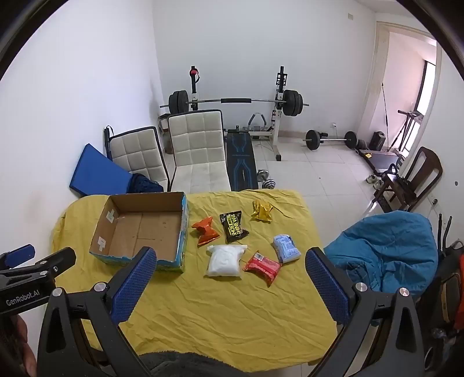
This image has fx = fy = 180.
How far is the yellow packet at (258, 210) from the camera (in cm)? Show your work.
Real size: about 6.7 cm
Opposite edges: (253, 210), (270, 212)
Apparent size = sqrt((270 - 253)^2 + (212 - 210)^2) = 17 px
Distance from the camera = focal length * real size / apparent size = 180 * 6.7 / 17 = 70.9 cm
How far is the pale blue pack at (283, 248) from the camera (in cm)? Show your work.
Real size: about 6.7 cm
Opposite edges: (275, 252), (294, 244)
Apparent size = sqrt((294 - 275)^2 + (252 - 244)^2) = 21 px
Distance from the camera = focal length * real size / apparent size = 180 * 6.7 / 21 = 57.4 cm
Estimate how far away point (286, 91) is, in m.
1.69
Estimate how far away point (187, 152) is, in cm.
133.0
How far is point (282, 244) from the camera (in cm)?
55.6
